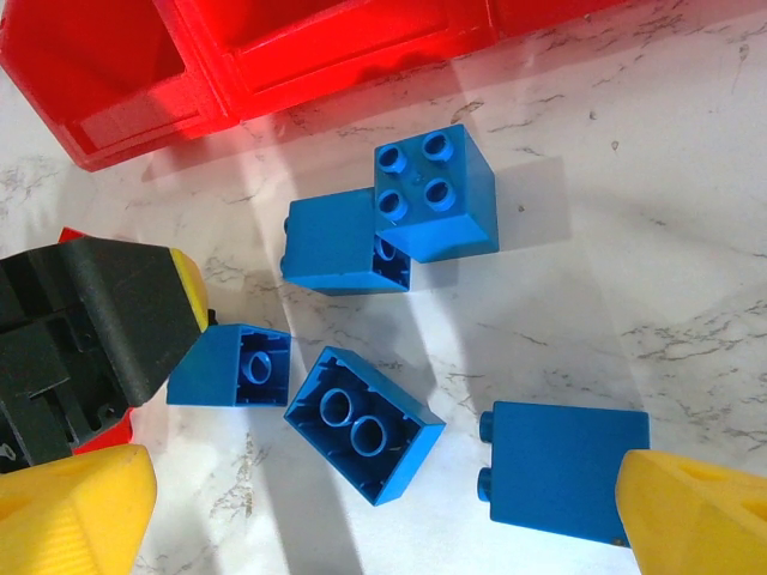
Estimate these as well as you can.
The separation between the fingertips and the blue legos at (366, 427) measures 7.0 centimetres.
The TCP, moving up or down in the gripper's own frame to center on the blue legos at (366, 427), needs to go 3.8 centimetres down.
